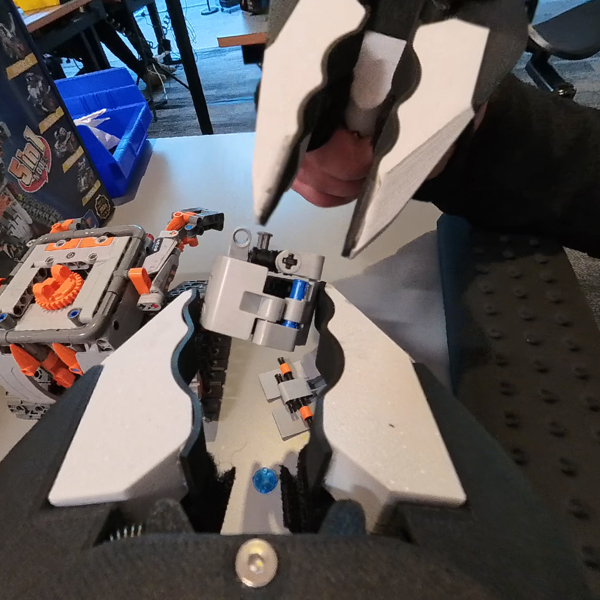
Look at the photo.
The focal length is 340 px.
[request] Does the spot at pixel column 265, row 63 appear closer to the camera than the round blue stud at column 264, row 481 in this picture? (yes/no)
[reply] yes
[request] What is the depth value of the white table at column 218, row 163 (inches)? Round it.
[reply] 20 inches
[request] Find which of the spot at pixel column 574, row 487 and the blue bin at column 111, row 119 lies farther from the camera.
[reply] the blue bin at column 111, row 119
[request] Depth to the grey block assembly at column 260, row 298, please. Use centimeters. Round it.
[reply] 11 centimeters
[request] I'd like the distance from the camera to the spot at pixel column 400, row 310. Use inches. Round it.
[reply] 12 inches
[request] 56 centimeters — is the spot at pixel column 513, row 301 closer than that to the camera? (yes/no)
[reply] yes
